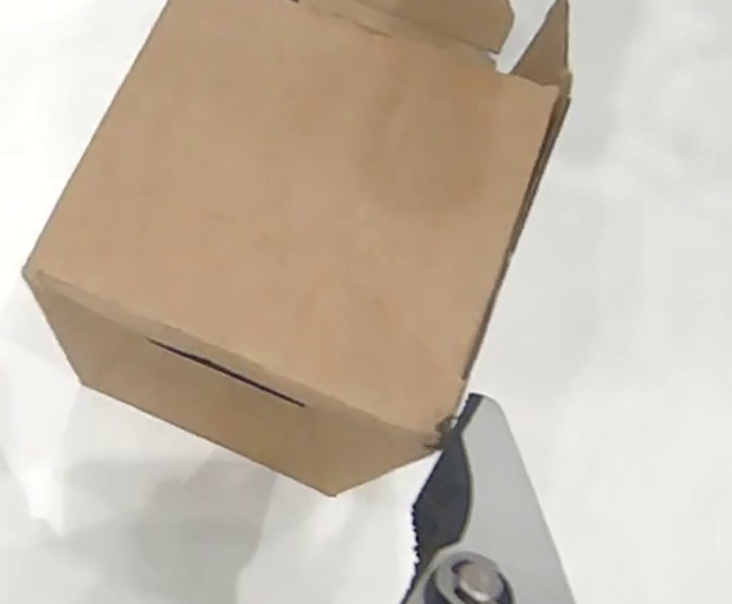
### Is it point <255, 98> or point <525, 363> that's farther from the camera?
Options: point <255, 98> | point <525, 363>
point <525, 363>

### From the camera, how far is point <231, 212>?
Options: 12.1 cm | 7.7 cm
12.1 cm

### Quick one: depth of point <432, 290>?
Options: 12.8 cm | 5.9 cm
12.8 cm

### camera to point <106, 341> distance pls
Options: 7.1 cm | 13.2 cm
13.2 cm

